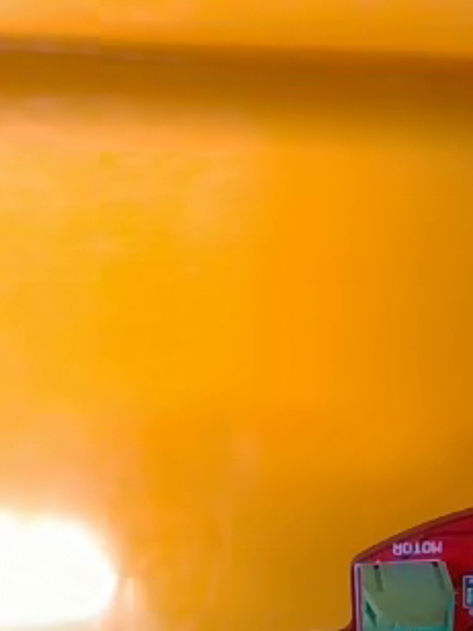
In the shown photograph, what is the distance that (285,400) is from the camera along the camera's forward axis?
0.14m

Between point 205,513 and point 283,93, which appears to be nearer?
point 283,93

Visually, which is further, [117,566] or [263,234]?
[117,566]

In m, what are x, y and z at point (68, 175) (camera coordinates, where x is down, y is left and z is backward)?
(-0.022, 0.026, -0.133)

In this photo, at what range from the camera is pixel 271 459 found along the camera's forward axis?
15.0cm

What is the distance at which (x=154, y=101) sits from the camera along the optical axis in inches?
5.08

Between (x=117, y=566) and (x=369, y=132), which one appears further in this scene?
(x=117, y=566)

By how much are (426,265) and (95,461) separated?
0.07 meters

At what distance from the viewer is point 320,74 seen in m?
0.13

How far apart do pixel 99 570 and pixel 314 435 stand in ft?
0.17

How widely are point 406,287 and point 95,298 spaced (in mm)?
53

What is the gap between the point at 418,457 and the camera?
0.15m

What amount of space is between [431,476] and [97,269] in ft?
0.24

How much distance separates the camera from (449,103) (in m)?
0.13

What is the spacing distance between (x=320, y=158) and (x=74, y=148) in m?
0.04

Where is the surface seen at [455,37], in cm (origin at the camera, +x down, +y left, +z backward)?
(-4.2, -3.3, -12.3)

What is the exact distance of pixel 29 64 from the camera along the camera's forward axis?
12.8 cm

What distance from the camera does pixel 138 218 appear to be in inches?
5.32

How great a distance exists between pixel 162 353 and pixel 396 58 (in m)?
0.06

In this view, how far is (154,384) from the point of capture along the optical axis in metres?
0.14

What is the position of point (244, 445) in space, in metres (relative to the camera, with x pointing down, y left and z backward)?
(0.024, -0.002, -0.149)
